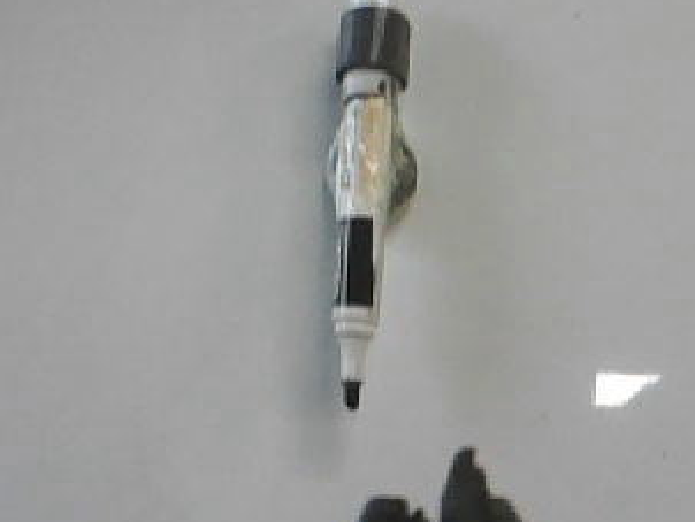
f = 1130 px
Input: What distance separates the black-and-white marker at pixel 362,192 from the camera?
(A) 7.7 inches
(B) 14.0 inches
(C) 25.5 inches
Output: (B) 14.0 inches
Input: How far does the camera sit from point 592,86?
(A) 1.9 inches
(B) 7.6 inches
(C) 3.8 inches
(D) 15.0 inches
Output: (D) 15.0 inches
Input: How far off is the black-and-white marker at pixel 362,192 from point 431,306?
(A) 3.5 inches
(B) 1.8 inches
Output: (B) 1.8 inches
Input: Tell me the distance from the viewpoint to point 215,106.
(A) 24.0 inches
(B) 10.3 inches
(C) 15.7 inches
(D) 6.7 inches
Output: (C) 15.7 inches
Input: How far does point 472,203 lie from the point of view of this shot?
(A) 14.9 inches
(B) 27.0 inches
Output: (A) 14.9 inches
Input: In this picture, how far from the camera is point 431,306?
(A) 14.7 inches
(B) 22.3 inches
Output: (A) 14.7 inches
Input: the camera and point 392,261 more than 8 inches apart?
(A) No
(B) Yes
Output: (B) Yes
Input: Tell me how far into the scene point 344,21 sits, measured from the camera.
(A) 6.2 inches
(B) 14.7 inches
(C) 9.6 inches
(D) 22.6 inches
Output: (B) 14.7 inches
